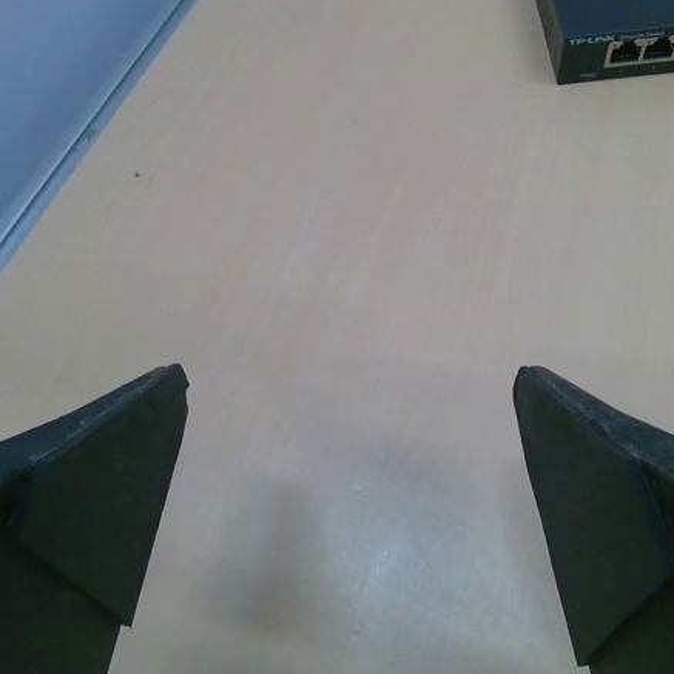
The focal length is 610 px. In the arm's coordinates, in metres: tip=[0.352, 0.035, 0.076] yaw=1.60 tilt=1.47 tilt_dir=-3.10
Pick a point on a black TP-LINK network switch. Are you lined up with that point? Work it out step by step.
Black TP-LINK network switch: pixel (633, 3)
Spot straight below the gripper: (379, 463)
Gap right in the picture ≈ 0.117 m
Gap up in the picture ≈ 0.185 m
Picture right, in the arm's axes = (cos(yaw), sin(yaw)) = (cos(1.60), sin(1.60)) = (-0.029, 1.000)
Picture up, in the arm's axes = (-sin(yaw), cos(yaw)) = (-1.000, -0.029)
Move = gap right × picture right + gap up × picture up = 0.117 × (-0.029, 1.000) + 0.185 × (-1.000, -0.029) = (-0.188, 0.112) m
Target = tip + move = (0.352, 0.035) + (-0.188, 0.112) = (0.164, 0.147) m
Length of the move = √((-0.188)² + 0.112²) = 0.219 m
Lined up (within 0.02 m)? 0.219 ≥ 0.02, so no
